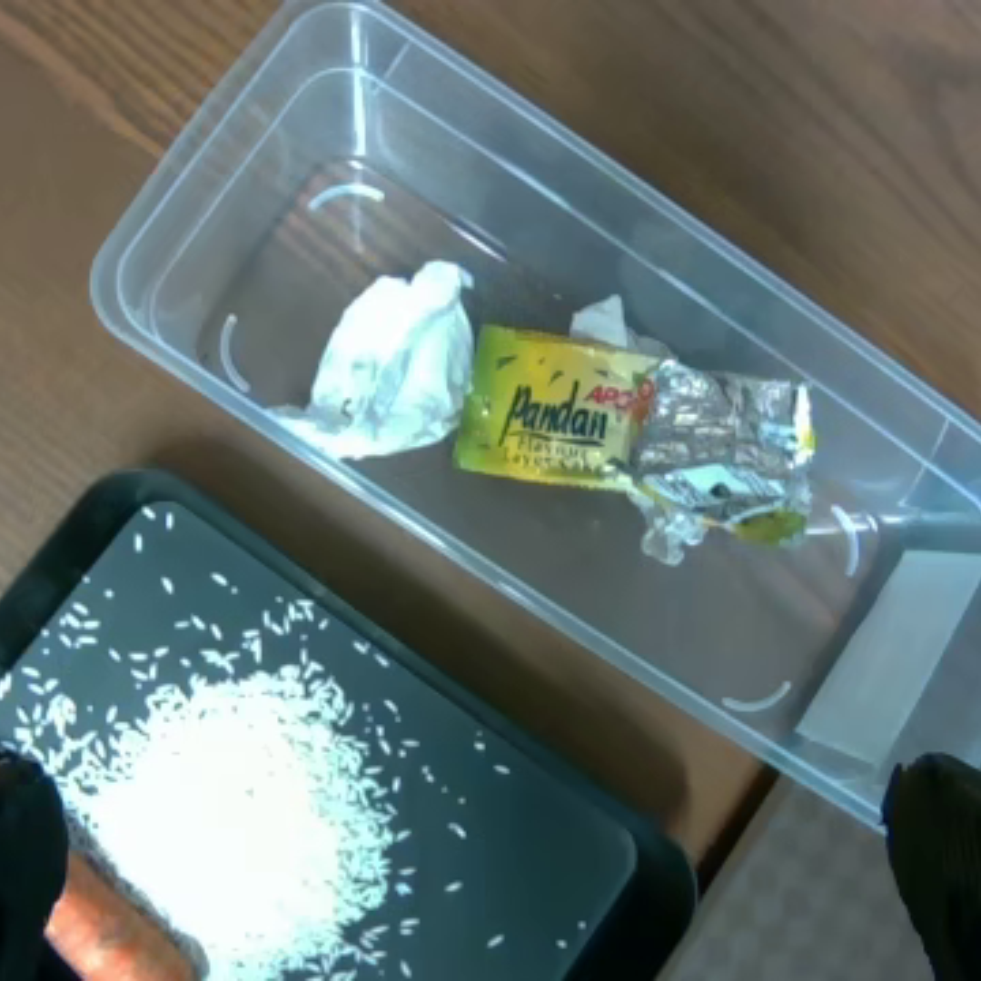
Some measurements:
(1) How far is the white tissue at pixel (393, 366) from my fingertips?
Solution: 24.5 centimeters
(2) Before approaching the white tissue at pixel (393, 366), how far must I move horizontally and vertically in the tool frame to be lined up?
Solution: left 2.8 centimeters, then down 3.0 centimeters
